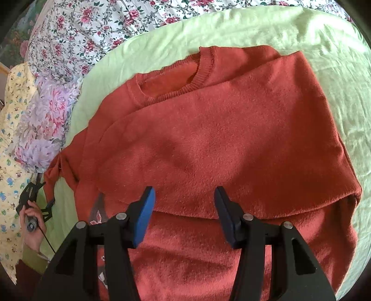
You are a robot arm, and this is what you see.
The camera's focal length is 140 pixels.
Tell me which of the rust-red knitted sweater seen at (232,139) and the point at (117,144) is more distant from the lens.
the point at (117,144)
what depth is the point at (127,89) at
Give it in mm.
236 millimeters
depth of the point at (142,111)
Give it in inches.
7.8 inches
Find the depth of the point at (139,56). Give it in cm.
25.6 centimeters
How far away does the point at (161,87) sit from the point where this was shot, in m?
0.213 meters
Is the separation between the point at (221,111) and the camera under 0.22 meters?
yes
